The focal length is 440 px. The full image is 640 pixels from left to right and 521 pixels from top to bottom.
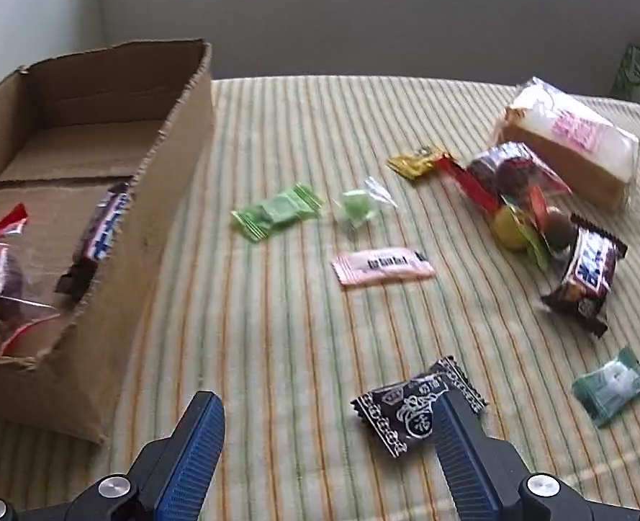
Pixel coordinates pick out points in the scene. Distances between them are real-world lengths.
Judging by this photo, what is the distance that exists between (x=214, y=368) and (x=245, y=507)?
0.193ft

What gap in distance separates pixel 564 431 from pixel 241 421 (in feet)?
0.44

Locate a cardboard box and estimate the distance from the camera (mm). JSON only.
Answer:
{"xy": [165, 144], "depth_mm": 186}

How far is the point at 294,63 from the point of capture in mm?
748

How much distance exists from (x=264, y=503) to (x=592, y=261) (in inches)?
7.68

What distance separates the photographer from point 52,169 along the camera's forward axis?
26.0 centimetres

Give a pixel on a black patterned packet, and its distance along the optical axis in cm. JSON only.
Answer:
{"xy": [412, 408], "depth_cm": 15.5}

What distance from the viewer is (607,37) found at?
2.423 ft

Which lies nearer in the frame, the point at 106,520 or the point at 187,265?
the point at 106,520

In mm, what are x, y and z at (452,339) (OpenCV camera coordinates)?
(59, 35, 189)

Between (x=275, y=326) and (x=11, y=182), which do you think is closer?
(x=275, y=326)

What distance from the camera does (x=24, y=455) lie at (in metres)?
0.14

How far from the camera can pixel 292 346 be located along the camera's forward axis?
18.2 cm

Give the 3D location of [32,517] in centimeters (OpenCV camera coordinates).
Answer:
(-5.6, 4.8, 6.1)

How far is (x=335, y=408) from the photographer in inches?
6.45

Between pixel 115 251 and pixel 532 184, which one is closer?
pixel 115 251

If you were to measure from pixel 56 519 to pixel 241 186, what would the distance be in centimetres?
21.6

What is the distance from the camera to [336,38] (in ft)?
2.37

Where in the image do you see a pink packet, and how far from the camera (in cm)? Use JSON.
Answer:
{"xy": [381, 265], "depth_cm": 21.5}

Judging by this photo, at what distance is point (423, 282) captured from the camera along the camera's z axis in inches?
8.35

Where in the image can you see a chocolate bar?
[98, 238]
